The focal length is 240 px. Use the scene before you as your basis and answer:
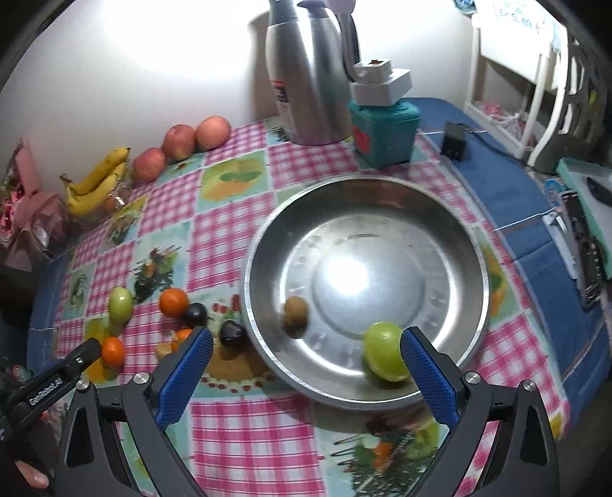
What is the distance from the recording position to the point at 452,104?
1.400 ft

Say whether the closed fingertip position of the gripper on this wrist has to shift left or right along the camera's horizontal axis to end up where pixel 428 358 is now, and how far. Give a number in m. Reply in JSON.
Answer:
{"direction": "right", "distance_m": 0.049}

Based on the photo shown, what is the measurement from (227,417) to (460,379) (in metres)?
0.202

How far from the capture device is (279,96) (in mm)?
295

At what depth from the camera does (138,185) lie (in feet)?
1.380

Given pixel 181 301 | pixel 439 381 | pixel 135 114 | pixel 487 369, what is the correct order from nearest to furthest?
pixel 439 381 → pixel 487 369 → pixel 181 301 → pixel 135 114

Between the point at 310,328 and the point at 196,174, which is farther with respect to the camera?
the point at 196,174

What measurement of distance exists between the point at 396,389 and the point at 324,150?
336 millimetres

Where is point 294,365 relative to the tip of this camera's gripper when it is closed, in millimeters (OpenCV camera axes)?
(-10, 47, 48)

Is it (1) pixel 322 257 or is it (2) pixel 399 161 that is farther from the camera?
(2) pixel 399 161

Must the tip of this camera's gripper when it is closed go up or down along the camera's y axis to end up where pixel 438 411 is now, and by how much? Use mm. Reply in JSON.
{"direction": "down", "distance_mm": 19}

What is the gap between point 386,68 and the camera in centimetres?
19.0

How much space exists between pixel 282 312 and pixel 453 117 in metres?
0.526

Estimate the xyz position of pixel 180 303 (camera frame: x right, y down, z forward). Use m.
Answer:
(-0.131, 0.043, 0.221)

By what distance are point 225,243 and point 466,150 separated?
1.378ft

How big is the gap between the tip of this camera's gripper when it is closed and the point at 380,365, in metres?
0.075

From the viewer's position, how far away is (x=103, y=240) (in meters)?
0.343

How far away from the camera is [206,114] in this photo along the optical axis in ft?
1.307

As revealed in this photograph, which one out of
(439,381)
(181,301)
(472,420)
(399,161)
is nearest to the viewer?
(472,420)

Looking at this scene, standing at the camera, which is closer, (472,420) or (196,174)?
(472,420)

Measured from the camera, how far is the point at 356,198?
0.260 meters

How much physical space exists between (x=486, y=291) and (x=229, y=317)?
0.828 ft

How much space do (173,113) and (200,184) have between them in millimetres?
221

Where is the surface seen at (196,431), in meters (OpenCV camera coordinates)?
(-0.108, 0.168, 0.171)

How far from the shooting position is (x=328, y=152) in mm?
336

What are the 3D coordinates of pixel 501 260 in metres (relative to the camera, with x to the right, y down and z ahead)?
(0.230, -0.002, 0.204)

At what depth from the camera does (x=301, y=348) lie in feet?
0.657
